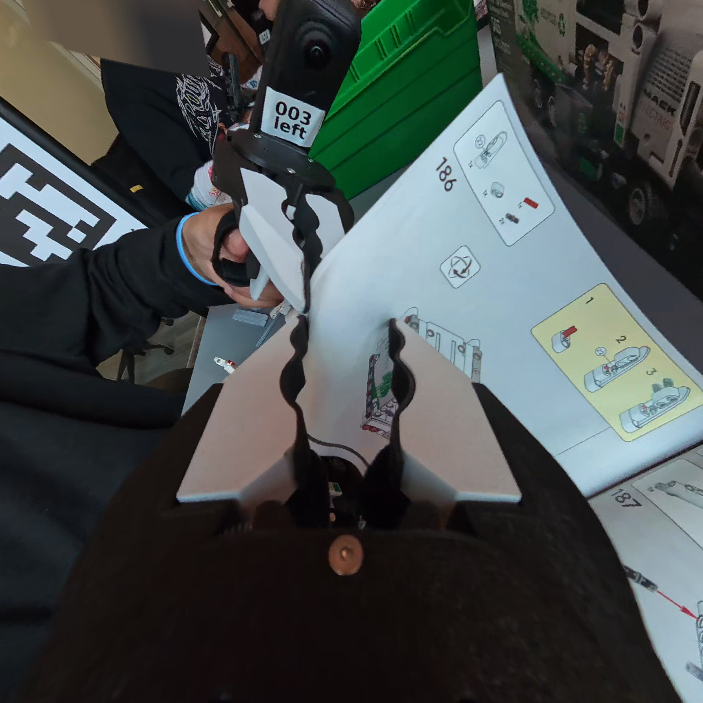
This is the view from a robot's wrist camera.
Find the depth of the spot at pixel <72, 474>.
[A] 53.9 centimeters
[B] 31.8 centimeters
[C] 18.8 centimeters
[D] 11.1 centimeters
B
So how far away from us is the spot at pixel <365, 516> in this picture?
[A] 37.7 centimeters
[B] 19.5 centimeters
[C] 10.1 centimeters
B
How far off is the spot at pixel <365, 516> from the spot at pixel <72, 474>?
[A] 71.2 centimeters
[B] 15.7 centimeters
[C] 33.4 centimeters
C
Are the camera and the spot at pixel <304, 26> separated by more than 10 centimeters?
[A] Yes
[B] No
A
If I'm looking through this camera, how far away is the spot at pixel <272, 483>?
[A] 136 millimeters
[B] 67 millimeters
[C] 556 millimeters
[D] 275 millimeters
B
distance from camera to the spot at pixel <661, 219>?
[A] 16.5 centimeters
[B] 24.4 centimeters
A
